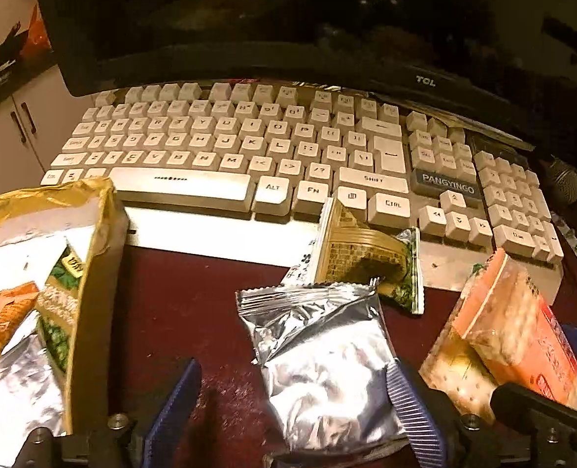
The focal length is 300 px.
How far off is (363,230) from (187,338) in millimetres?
106

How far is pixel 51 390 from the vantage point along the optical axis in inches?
3.47

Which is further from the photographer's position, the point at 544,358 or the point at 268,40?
the point at 268,40

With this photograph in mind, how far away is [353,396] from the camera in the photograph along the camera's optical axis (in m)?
0.10

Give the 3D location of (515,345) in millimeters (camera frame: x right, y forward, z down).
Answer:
(101, 99, 45)

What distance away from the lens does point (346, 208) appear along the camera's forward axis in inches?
6.49

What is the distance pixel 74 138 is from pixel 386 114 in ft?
0.87

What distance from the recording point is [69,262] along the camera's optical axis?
0.449 ft

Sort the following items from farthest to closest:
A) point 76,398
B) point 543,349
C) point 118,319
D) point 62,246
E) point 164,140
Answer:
point 164,140 > point 62,246 > point 118,319 > point 543,349 > point 76,398

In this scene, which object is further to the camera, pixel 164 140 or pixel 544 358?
pixel 164 140

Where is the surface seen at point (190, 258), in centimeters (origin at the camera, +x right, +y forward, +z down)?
(-5.9, 17.5, 1.4)

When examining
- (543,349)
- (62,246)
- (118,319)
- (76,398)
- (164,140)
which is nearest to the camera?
(76,398)

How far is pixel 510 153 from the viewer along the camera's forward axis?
22.9cm

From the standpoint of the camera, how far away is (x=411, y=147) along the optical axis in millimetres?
216

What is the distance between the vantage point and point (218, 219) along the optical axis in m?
0.19

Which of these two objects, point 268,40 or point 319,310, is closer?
point 319,310

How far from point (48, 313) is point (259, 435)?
0.13 meters

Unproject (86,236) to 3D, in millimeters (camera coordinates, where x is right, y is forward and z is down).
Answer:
(-138, 174, -3)

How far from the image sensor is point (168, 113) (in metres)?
0.22

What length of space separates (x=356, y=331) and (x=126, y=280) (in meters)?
0.14

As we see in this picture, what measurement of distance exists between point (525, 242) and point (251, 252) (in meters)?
0.19

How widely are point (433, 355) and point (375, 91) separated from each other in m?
0.22

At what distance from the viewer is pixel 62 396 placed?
0.09m
